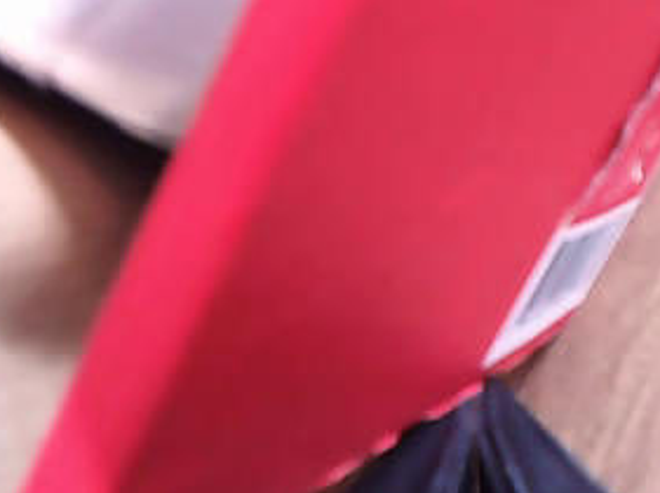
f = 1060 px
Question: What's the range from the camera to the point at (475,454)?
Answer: 11.3 cm

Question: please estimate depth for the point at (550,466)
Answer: 10.6 cm

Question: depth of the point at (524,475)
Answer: 10.3 cm

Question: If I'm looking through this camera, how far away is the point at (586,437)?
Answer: 13.9 cm

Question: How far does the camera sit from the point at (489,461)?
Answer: 11.0 cm

